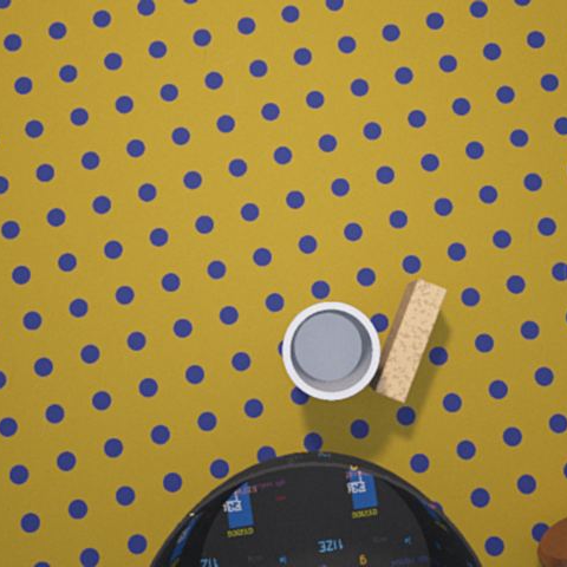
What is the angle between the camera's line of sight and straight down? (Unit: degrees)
5 deg
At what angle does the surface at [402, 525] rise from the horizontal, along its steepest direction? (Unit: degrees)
0 deg
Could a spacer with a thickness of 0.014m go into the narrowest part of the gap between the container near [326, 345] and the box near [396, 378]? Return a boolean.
false
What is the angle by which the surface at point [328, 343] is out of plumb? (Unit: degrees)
90 deg
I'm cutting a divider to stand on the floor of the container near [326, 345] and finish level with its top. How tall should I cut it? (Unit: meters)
0.073m
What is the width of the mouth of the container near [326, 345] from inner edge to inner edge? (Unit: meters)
0.047m
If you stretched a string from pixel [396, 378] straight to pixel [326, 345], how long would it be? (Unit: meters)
0.063m
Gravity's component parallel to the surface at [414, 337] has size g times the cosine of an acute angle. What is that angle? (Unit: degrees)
90 deg
